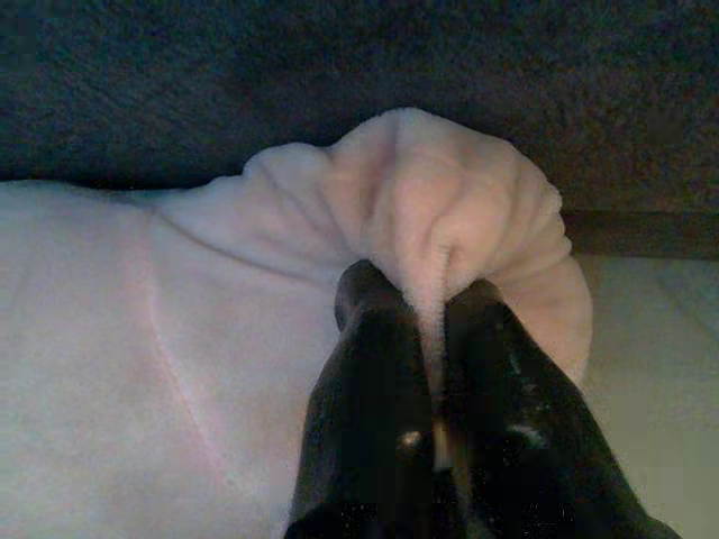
Is point (367, 248) or is point (243, 312) the farther one from the camera? Point (243, 312)
At what distance from the camera does point (252, 300) appear? 11.1 cm
Point (371, 283) vs point (551, 281), which is nearer the lens? Point (371, 283)
